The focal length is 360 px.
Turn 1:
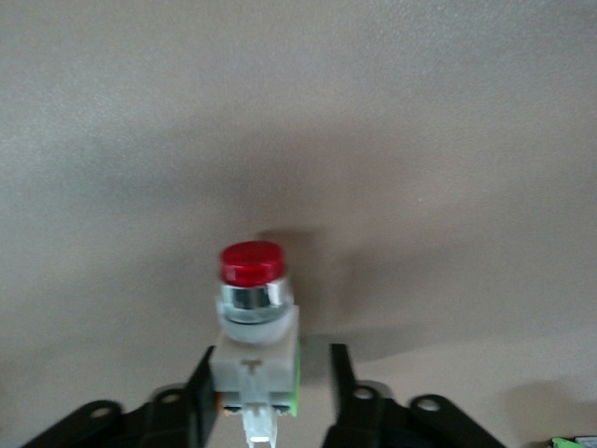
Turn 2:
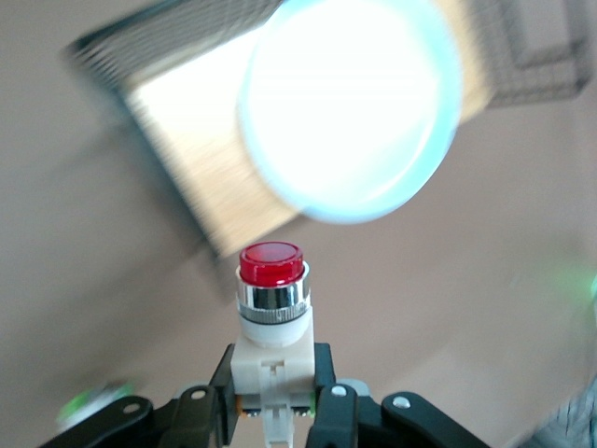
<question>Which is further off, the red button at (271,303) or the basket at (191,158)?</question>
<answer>The basket.</answer>
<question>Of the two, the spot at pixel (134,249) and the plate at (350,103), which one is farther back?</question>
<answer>It's the spot at pixel (134,249).</answer>
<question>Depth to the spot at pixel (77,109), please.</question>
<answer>Its depth is about 383mm.</answer>
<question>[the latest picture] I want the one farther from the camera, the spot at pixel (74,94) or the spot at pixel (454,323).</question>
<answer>My answer is the spot at pixel (454,323).</answer>
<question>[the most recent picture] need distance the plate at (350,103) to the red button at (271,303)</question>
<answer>That's roughly 221mm.</answer>
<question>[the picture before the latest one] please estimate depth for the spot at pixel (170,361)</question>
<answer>I'd estimate 173mm.</answer>
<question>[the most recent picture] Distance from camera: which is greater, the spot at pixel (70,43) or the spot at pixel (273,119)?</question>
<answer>The spot at pixel (70,43), by depth.</answer>
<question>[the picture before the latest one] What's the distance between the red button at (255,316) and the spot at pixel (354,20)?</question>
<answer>Looks like 104mm.</answer>
